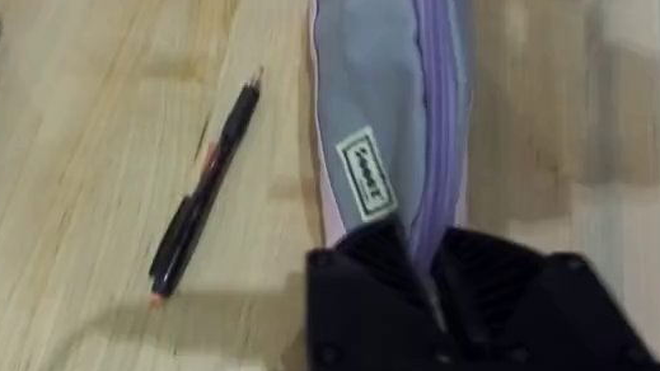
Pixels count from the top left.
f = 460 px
nearer item, the surface at <581, 111> vs the surface at <443, 250>	The surface at <443, 250>
farther from lens, the surface at <382, 22> or the surface at <266, 256>	The surface at <266, 256>
viewer distance to the surface at <424, 20>	19 cm
the surface at <593, 8> distance to camera	33 cm
